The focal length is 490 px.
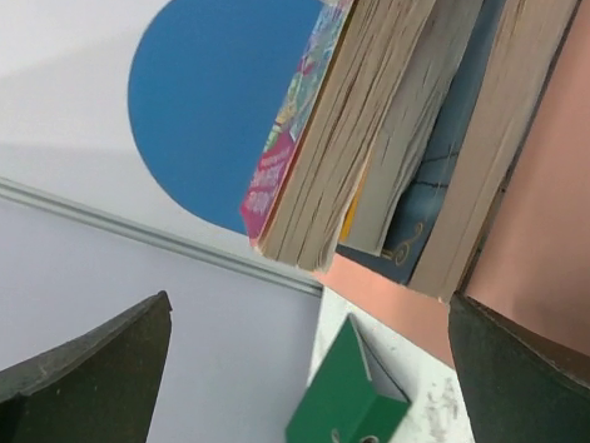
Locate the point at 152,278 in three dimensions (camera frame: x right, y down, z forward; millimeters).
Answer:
(-296, 119, 1027)

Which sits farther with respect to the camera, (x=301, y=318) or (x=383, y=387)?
(x=301, y=318)

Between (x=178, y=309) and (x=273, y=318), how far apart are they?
223 millimetres

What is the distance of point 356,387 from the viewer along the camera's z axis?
80.9cm

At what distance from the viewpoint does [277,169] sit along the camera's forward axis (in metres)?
0.205

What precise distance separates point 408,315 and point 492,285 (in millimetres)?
44

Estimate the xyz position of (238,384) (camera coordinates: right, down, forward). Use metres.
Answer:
(-0.122, 0.356, 1.057)

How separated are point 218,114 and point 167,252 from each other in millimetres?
719

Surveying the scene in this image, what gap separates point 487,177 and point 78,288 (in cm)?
93.6

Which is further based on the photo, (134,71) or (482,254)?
(134,71)

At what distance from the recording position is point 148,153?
14.81 inches

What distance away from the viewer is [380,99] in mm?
178

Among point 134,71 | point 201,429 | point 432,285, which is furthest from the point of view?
point 201,429

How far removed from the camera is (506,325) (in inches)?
4.37

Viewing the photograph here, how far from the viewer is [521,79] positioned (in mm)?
170

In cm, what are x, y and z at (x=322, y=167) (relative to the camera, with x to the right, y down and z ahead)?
(1.0, -2.0, 17.9)

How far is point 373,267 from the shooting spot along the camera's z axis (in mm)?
191

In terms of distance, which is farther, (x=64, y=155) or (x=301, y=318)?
(x=301, y=318)

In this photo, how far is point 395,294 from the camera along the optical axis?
0.209 metres

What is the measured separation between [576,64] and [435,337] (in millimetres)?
107

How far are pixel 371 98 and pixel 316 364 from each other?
95.9cm

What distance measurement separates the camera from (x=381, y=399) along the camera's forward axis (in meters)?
0.735

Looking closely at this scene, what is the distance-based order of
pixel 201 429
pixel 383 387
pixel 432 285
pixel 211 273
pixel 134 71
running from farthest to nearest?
pixel 211 273 → pixel 201 429 → pixel 383 387 → pixel 134 71 → pixel 432 285
